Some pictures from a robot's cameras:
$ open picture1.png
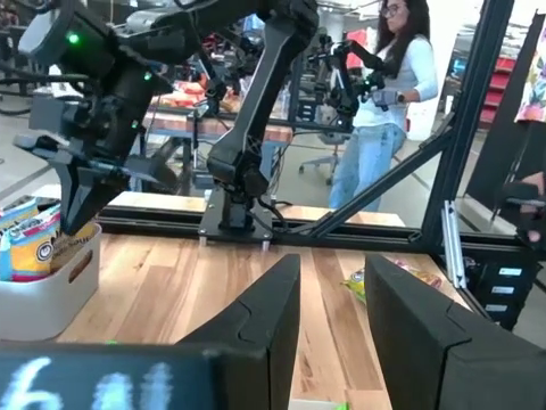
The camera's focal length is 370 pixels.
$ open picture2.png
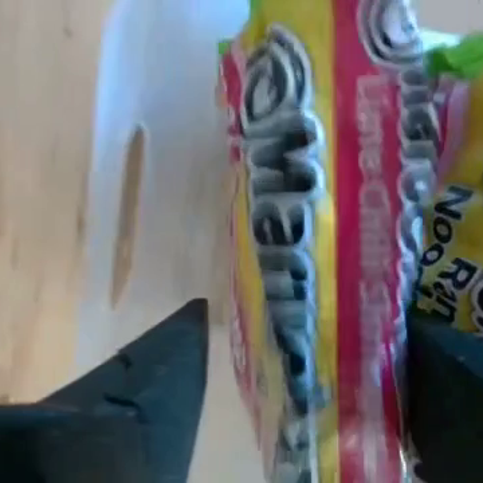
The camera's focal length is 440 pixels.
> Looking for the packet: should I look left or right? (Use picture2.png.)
right
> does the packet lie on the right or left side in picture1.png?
left
